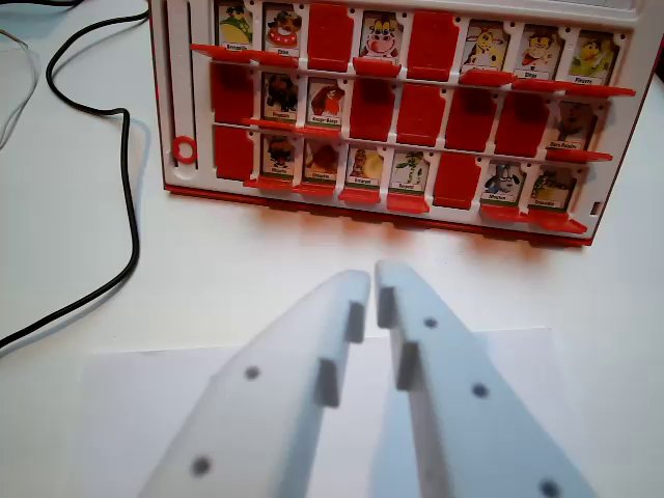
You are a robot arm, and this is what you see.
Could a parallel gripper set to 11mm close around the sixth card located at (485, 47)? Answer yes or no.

no

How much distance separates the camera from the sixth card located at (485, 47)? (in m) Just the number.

0.217

